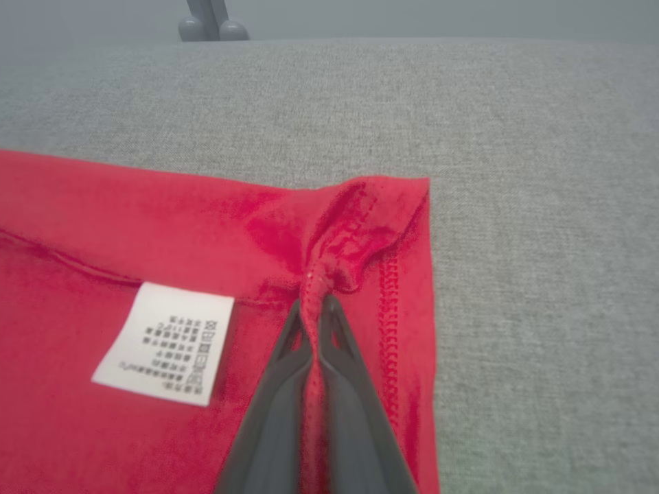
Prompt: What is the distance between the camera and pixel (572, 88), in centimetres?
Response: 17.3

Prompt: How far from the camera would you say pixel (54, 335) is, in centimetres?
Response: 9.6

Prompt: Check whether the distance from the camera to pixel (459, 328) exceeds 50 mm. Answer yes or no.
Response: yes

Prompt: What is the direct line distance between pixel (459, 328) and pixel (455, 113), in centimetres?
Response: 10.5

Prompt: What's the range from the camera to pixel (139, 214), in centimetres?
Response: 11.5

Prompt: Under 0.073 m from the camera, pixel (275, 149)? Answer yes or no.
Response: no

